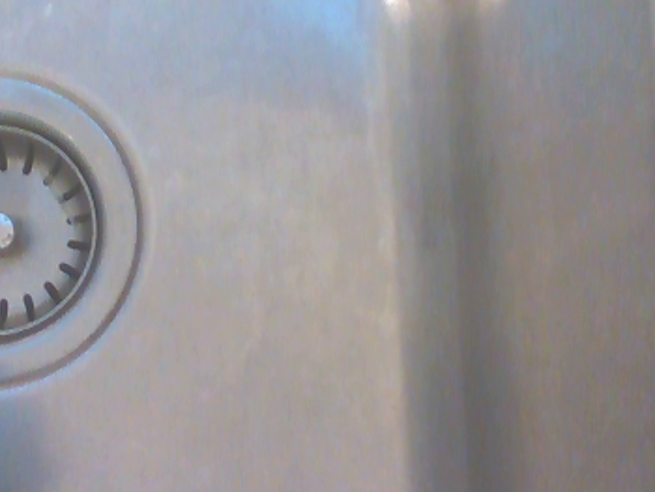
**What's the camera's distance to the spot at pixel [124, 363]?
A. 141 mm
B. 284 mm**
B

**Checking: how far is the spot at pixel [141, 464] from my camera right now?
A. 284 mm
B. 137 mm
C. 66 mm**
A

**What distance is there between the spot at pixel [51, 468] and the spot at pixel [324, 118]?
A. 112 mm
B. 53 mm
C. 25 mm
D. 236 mm**
A

**What distance is the spot at pixel [305, 352] from the camera at?
A. 288 mm
B. 453 mm**
A

